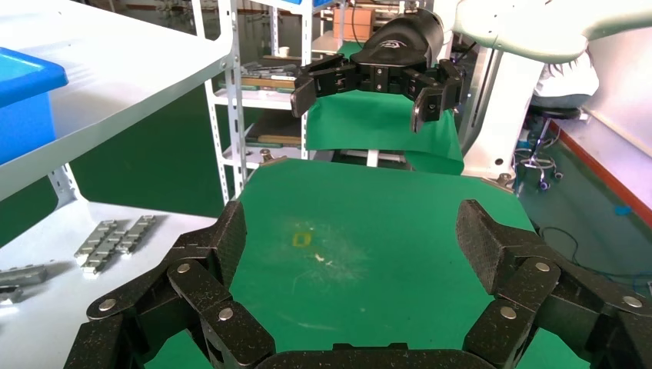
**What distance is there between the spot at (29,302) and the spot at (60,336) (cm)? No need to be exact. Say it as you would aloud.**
Eleven centimetres

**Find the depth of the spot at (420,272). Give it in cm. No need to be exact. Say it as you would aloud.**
Fifty-four centimetres

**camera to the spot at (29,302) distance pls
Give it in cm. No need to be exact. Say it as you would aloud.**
Fifty-eight centimetres

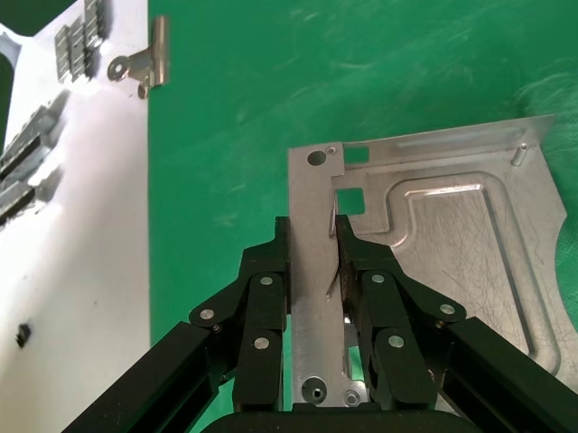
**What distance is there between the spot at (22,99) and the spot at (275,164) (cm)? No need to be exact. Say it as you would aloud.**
Sixty-five centimetres

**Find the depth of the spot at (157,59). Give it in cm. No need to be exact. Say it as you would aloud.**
Thirty-three centimetres

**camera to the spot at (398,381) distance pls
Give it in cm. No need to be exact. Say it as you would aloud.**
Eight centimetres

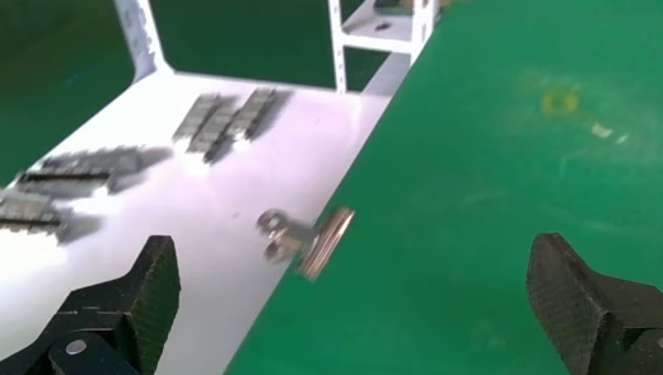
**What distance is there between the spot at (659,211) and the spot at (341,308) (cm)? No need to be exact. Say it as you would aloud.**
Twenty-five centimetres

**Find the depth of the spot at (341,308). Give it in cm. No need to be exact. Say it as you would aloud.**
Thirty-seven centimetres

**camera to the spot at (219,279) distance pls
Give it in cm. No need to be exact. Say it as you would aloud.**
Fifty-five centimetres

